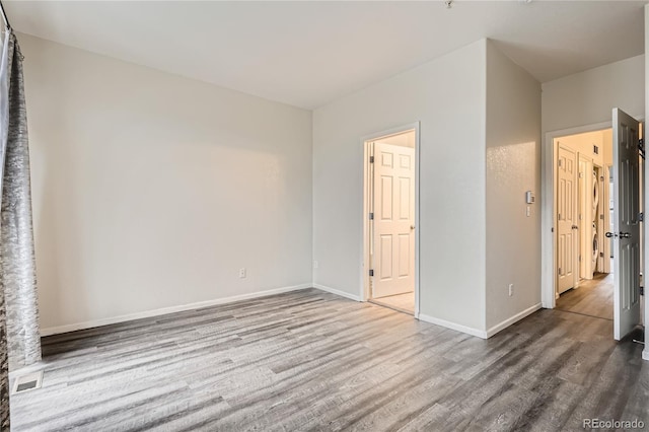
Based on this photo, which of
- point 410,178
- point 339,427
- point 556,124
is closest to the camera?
point 339,427

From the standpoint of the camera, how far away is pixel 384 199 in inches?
169

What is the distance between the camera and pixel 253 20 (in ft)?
8.62

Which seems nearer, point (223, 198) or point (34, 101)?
point (34, 101)

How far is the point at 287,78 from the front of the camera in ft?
12.3

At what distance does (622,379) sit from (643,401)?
0.26m

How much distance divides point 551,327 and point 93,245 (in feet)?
15.2

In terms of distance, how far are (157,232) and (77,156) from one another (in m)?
1.04

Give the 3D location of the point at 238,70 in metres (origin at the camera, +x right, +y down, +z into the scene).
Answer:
(-0.96, -1.62, 3.55)

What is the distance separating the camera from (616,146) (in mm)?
2730

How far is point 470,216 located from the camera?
303cm

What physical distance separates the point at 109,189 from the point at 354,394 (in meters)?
3.04

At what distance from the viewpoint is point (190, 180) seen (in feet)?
12.3

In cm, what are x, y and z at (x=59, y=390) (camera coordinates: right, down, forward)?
(-172, 114, 207)

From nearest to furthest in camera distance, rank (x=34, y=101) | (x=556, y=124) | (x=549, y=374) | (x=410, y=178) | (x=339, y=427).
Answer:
1. (x=339, y=427)
2. (x=549, y=374)
3. (x=34, y=101)
4. (x=556, y=124)
5. (x=410, y=178)

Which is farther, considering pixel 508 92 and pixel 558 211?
pixel 558 211

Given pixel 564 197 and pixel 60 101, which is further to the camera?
pixel 564 197

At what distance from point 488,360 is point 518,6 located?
2736mm

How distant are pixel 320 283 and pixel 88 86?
3615mm

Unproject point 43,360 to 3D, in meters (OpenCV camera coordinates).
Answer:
(-2.19, 1.12, 2.48)

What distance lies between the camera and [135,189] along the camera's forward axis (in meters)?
3.40

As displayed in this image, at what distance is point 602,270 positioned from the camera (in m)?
5.95

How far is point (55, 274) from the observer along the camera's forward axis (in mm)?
2973
